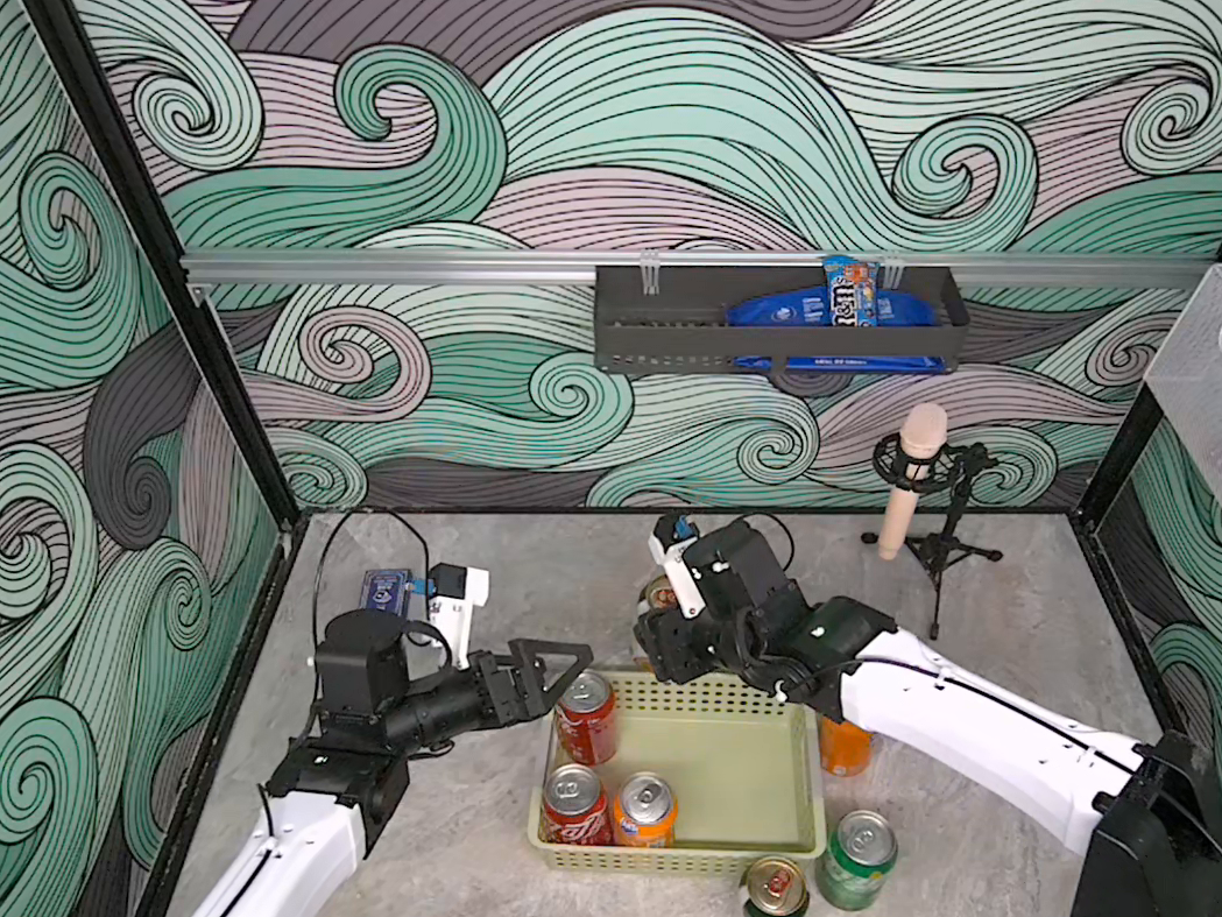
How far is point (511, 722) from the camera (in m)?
0.70
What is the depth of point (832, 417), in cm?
116.6
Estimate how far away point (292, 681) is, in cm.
105.2
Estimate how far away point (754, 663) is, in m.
0.63
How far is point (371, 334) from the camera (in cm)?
106.7
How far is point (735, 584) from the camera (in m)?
0.64
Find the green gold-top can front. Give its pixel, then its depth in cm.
(776, 890), 77.0 cm
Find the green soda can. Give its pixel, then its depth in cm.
(857, 868), 78.5 cm
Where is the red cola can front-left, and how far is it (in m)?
(576, 795), 0.830 m
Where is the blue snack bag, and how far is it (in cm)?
(901, 308), 93.9 cm
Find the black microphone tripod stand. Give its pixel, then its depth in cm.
(941, 481), 94.9 cm
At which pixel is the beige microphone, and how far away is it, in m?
(926, 427), 0.917 m
